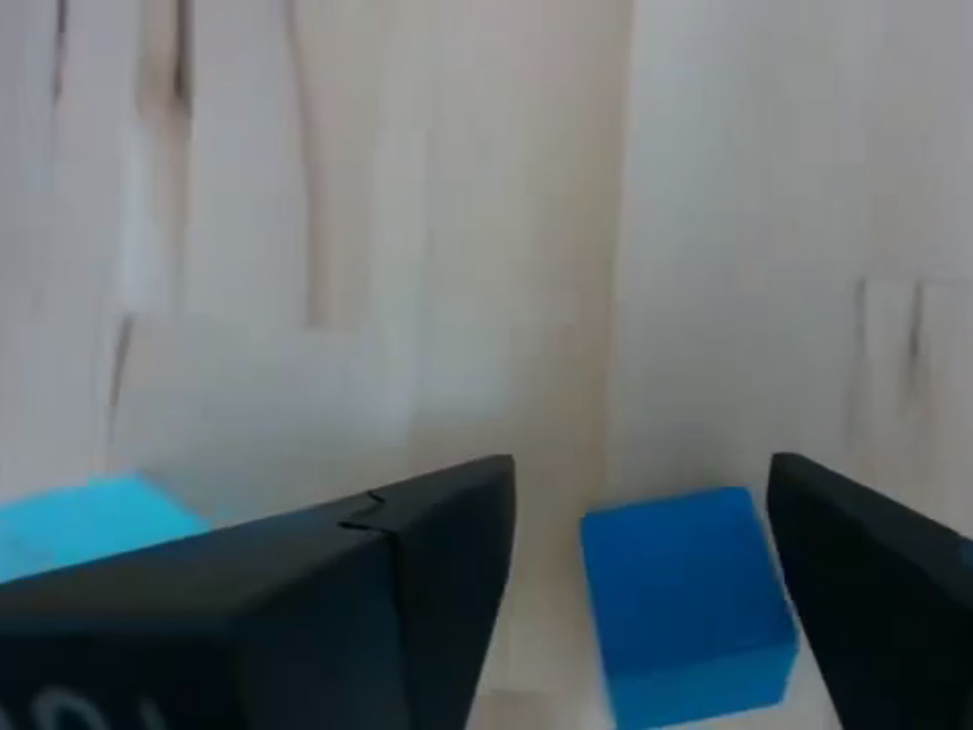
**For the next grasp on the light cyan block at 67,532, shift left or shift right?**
I'd say left.

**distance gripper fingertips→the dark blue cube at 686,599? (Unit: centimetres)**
My estimate: 1.9 centimetres.

